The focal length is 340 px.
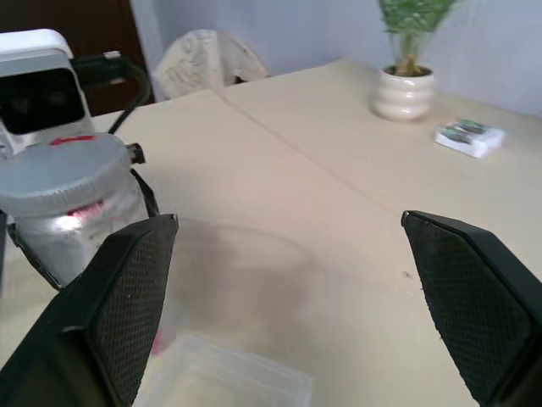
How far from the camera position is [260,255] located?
34.0cm

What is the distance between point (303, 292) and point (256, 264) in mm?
56

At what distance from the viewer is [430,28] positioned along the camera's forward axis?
0.522 meters

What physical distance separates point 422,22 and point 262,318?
1.693 feet

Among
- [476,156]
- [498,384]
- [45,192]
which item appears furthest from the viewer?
[476,156]

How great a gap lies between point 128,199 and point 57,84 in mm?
89

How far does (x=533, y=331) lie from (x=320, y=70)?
86.5 centimetres

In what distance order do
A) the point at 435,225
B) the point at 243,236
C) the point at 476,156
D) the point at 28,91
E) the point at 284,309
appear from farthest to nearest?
the point at 476,156 > the point at 243,236 > the point at 284,309 > the point at 28,91 > the point at 435,225

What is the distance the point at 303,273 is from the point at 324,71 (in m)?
0.656

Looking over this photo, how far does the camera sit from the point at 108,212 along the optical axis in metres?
0.138

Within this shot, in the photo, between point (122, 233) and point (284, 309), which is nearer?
point (122, 233)

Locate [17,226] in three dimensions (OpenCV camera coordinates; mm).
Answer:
(-99, 10, 134)

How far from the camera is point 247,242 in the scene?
0.357m

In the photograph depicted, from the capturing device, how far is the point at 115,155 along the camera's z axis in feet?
0.452

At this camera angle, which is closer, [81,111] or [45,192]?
[45,192]

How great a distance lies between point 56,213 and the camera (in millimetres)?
126

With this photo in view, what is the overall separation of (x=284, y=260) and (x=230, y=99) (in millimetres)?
477

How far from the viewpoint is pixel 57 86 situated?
0.180m

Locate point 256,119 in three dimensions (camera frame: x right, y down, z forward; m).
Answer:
(-0.016, -0.150, 0.615)

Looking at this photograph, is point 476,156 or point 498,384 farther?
point 476,156

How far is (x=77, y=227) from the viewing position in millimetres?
131

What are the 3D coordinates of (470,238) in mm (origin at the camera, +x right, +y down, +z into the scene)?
(45, 8, 73)

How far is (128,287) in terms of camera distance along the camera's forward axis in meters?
0.068
